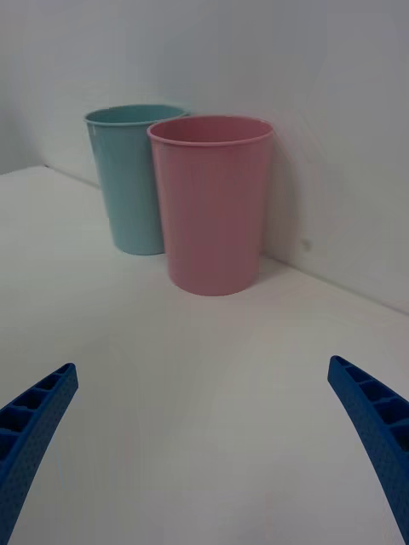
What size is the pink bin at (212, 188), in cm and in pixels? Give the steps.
True size: about 26.6 cm
Edge pixels: (210, 116), (210, 295)
Apparent size = 295 - 116 = 179 px
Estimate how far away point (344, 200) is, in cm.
44.9
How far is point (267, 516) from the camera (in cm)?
26.8
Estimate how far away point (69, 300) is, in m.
0.50
